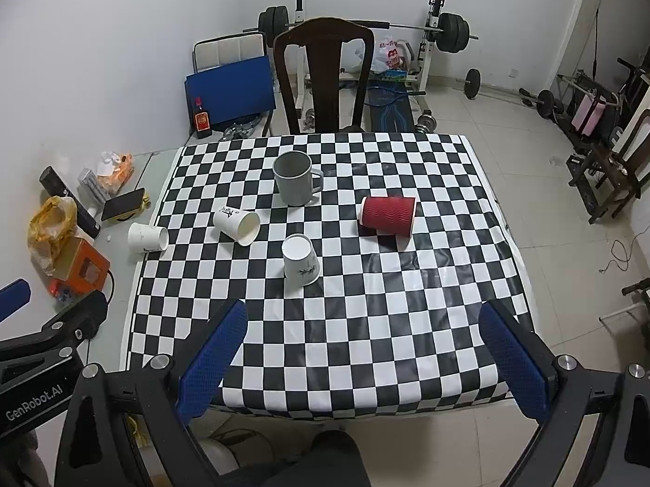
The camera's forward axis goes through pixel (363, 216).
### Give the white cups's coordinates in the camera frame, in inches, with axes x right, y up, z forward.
(-4.0, -2.9, 18.4)

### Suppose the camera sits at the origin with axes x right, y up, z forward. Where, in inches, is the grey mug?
(-5.2, 3.1, 22.0)

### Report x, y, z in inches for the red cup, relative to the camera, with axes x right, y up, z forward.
(2.1, 0.0, 21.9)

